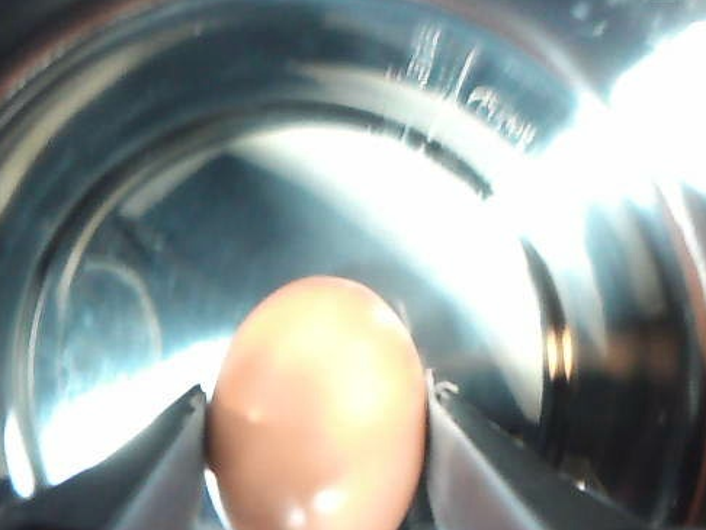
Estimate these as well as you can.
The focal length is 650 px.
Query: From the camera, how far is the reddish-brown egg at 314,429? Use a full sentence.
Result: In this image, the depth of the reddish-brown egg at 314,429 is roughly 4.2 in.
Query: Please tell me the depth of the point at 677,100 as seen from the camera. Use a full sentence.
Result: The camera sees the point at 677,100 at a depth of 4.7 in.
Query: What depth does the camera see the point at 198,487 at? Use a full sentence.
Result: The photo places the point at 198,487 at a depth of 4.6 in.
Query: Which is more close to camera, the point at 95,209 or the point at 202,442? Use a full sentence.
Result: Weighing the point at 95,209 against the point at 202,442 for camera distance, the nearer is the point at 202,442.
